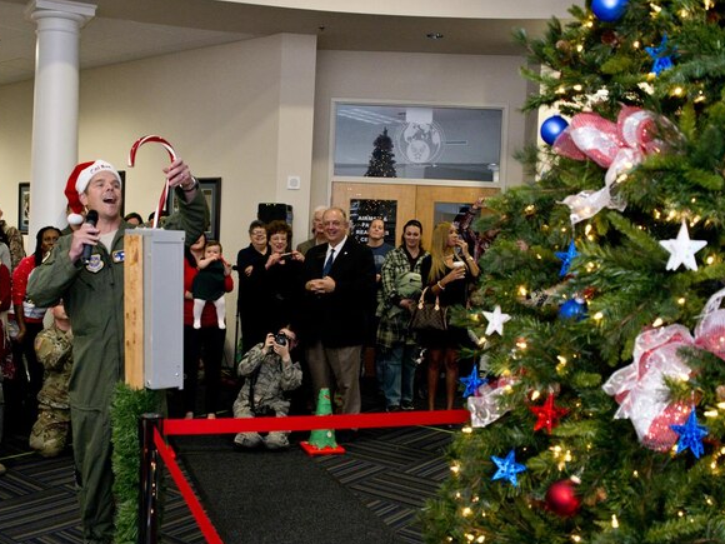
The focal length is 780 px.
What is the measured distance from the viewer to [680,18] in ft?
5.11

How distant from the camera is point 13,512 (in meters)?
3.86

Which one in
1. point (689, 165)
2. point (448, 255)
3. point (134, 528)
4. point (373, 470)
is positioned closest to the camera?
point (689, 165)

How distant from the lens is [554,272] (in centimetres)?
175

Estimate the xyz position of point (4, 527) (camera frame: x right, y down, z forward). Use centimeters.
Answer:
(-175, 125, 365)

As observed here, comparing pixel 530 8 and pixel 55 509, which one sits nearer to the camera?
pixel 55 509

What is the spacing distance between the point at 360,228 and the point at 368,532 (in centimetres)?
513

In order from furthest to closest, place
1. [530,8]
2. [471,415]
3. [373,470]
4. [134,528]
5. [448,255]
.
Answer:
[530,8]
[448,255]
[373,470]
[134,528]
[471,415]

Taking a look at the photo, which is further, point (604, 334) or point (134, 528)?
point (134, 528)

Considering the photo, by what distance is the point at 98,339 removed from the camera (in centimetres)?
299

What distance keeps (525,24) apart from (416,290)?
283 cm

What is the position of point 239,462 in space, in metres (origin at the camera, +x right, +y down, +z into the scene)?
(-0.79, 1.22, 4.93)

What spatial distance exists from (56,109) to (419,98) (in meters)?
3.78

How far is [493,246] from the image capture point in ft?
5.95

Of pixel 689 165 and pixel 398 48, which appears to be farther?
pixel 398 48

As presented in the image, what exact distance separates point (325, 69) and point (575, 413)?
736 centimetres

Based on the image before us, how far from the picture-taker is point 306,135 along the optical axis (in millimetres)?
8042

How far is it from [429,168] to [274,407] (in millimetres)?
4257

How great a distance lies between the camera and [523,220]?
183 cm

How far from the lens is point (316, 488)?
450cm

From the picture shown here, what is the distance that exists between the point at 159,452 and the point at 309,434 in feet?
10.7

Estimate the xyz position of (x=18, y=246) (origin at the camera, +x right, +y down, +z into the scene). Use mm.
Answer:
(-3515, -259, 7712)

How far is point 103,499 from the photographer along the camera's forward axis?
3066mm
